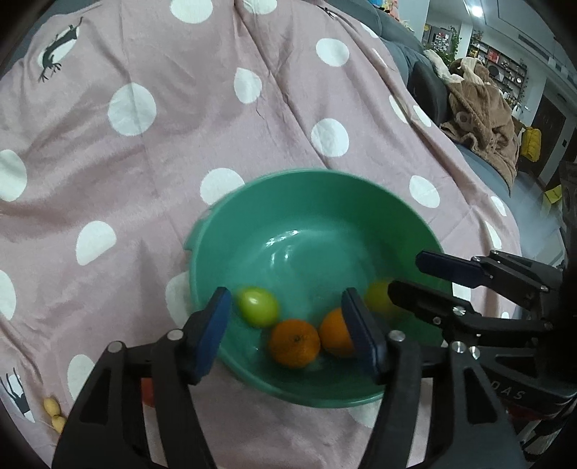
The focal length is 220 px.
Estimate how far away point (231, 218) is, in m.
0.19
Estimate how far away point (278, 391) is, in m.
0.10
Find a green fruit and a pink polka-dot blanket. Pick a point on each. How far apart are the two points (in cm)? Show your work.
Green fruit: at (259, 308), depth: about 16.9 cm
Pink polka-dot blanket: at (137, 111), depth: about 19.7 cm
Gap in the image plane: about 27.3 cm
Depth gap = 19.7 - 16.9 = 2.8 cm
Total distance = sqrt(gap in the image plane^2 + depth gap^2) = sqrt(27.3^2 + 2.8^2) = 27.4 cm
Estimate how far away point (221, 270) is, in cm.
19.1
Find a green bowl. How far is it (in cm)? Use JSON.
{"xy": [303, 235], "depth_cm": 25.2}
